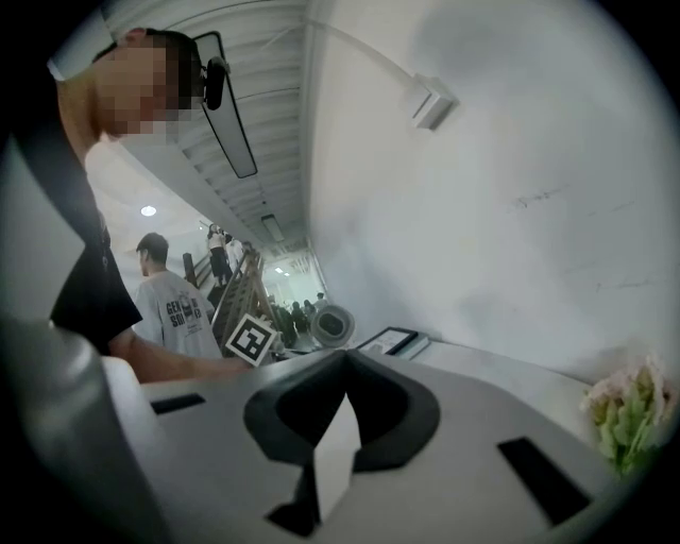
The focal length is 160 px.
Which one is more in the foreground, the hair dryer at column 332, row 325 or the surface at column 451, row 359?
Answer: The hair dryer at column 332, row 325.
I'd like the distance from the camera to the surface at column 424, row 255. I need it in cm. Roughly is fine. Don't use digits.
Answer: Forty-four centimetres.
What's the distance from my viewpoint to the surface at column 282, row 218, in cm? Roughly is fine. Don't use digits.
Answer: Three hundred eleven centimetres.
How far do you reckon the hair dryer at column 332, row 325 is from the surface at column 398, row 211, in cm? Roughly is fine. Don't use digits.
Answer: Forty-two centimetres.
What's the range from the camera to the surface at column 398, row 211, in cm? Roughly is fine. Don't use digits.
Answer: Forty-nine centimetres.
How far is the surface at column 285, row 273 beyond the surface at column 271, row 215 as seen from the camera, in cm? Roughly is fine. Don't use digits.
Answer: Two hundred twenty-one centimetres.
